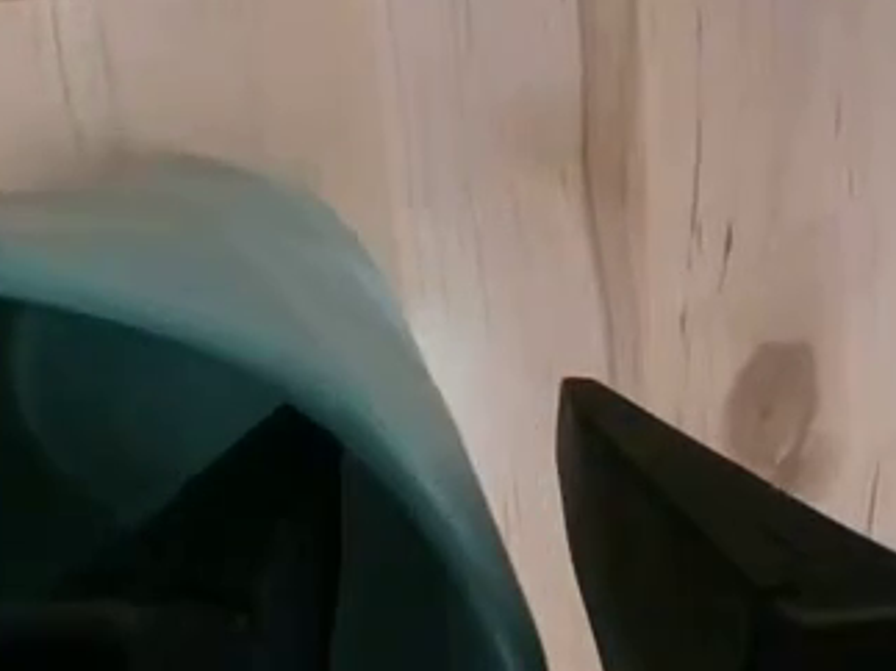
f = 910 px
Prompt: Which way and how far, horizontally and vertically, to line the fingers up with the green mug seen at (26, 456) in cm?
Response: left 7.2 centimeters, down 3.2 centimeters

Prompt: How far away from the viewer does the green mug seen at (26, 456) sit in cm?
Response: 16.0 centimeters

